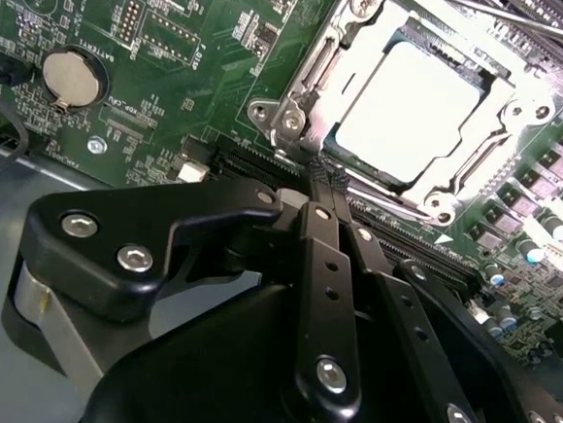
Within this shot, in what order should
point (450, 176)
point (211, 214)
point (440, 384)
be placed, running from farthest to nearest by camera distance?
point (450, 176)
point (211, 214)
point (440, 384)

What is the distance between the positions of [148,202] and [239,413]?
5.0cm

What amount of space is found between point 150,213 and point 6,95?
11.4 cm

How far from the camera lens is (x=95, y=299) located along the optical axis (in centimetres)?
6.9

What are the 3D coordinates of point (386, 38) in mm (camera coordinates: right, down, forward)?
(35, -58, 128)

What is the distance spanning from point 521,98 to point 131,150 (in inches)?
6.06

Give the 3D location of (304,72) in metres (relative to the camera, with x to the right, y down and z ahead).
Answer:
(0.008, -0.050, 0.137)

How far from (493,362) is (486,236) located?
0.092 meters

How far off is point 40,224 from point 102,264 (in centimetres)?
1.4

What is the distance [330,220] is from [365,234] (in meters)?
0.015

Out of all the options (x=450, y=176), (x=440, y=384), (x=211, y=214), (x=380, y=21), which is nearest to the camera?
(x=440, y=384)

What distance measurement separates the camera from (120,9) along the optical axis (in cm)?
13.4

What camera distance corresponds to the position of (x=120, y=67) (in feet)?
0.474

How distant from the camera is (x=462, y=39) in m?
0.131

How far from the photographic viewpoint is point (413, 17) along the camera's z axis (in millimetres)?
126

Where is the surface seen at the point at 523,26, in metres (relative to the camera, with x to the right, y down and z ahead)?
(0.083, -0.063, 0.129)

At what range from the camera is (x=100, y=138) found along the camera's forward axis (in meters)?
0.159

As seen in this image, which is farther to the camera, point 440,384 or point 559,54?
point 559,54

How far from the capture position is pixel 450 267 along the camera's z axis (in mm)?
182

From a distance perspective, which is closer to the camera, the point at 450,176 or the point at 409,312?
the point at 409,312

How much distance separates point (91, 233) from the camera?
73mm

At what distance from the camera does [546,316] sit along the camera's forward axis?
201mm

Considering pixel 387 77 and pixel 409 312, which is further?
pixel 387 77
